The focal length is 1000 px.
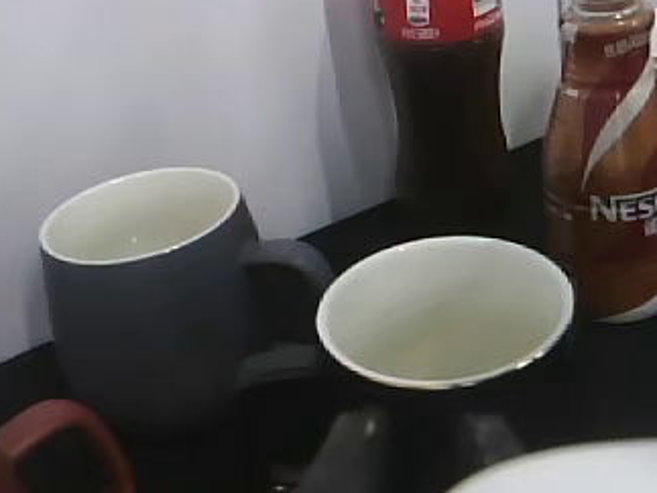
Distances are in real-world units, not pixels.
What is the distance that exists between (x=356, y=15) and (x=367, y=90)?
0.039 m

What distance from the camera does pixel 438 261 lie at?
33.0 centimetres

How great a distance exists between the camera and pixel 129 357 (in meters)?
0.371

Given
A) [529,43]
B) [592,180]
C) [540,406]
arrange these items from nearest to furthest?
[540,406], [592,180], [529,43]

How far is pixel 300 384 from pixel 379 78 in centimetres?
23.0

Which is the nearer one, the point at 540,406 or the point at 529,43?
the point at 540,406

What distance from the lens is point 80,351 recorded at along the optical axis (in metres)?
0.380

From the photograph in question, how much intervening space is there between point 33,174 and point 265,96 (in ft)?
0.360

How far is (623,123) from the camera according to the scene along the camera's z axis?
1.256ft

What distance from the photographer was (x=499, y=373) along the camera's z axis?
0.275 m

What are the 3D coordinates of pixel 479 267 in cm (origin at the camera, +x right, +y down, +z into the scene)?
(5.0, 0.7, 32.9)

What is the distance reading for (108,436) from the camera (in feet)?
1.055

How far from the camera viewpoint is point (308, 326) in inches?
15.44

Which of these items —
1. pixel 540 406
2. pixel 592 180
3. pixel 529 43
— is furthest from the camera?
pixel 529 43

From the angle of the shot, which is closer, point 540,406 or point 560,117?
point 540,406

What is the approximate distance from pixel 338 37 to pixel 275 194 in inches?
3.25

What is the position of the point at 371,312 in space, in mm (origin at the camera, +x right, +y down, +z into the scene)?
(14, 21, 320)

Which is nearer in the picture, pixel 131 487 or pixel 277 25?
pixel 131 487

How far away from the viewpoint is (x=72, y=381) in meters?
0.393

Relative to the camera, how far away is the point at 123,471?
1.077 feet

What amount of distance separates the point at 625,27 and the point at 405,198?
15.9 cm

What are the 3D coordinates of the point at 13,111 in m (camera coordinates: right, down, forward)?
(-0.128, -0.055, 0.418)

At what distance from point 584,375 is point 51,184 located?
0.776 feet
